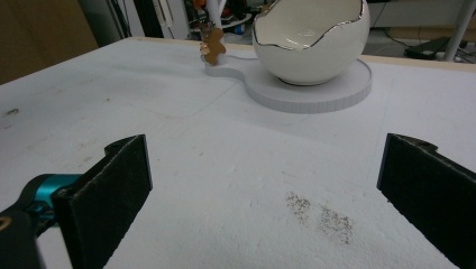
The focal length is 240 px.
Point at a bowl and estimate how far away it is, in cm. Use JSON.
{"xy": [310, 31], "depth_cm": 34.0}
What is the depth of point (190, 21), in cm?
263.8
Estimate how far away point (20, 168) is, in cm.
26.5
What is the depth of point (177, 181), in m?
0.222
